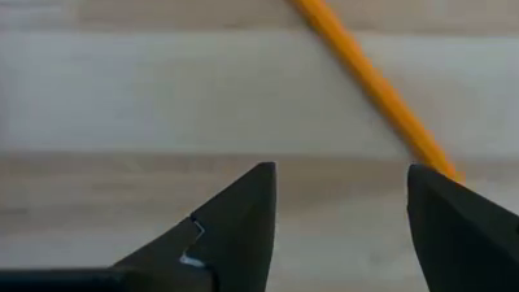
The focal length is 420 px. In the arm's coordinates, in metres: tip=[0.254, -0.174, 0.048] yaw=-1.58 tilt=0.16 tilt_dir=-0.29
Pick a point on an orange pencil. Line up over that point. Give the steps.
Orange pencil: at (313, 5)
Going straight down, the gripper lands at: (325, 135)
Offset right in the picture: about -0.004 m
Offset up in the picture: about 0.047 m
Picture right, in the arm's axes = (cos(yaw), sin(yaw)) = (cos(-1.58), sin(-1.58)) = (-0.009, -1.000)
Picture up, in the arm's axes = (-sin(yaw), cos(yaw)) = (1.000, -0.009)
Move = offset right * picture right + offset up * picture up = -0.004 * (-0.009, -1.000) + 0.047 * (1.000, -0.009) = (0.047, 0.004) m
Target = tip + move = (0.254, -0.174) + (0.047, 0.004) = (0.301, -0.170) m
Length of the move = sqrt(0.047^2 + 0.004^2) = 0.047 m
Lined up before the move (within 0.02 m)? 0.047 >= 0.02, so no
